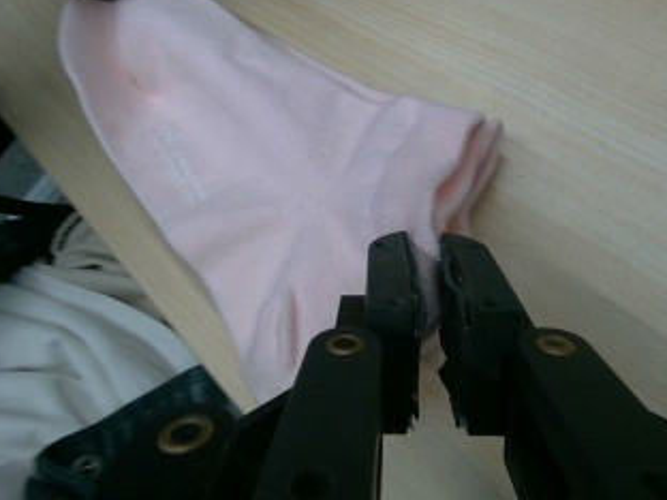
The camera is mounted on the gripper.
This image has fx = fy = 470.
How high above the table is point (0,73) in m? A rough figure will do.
0.00 m

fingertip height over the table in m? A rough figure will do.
0.03 m

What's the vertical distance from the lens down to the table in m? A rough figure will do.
0.14 m

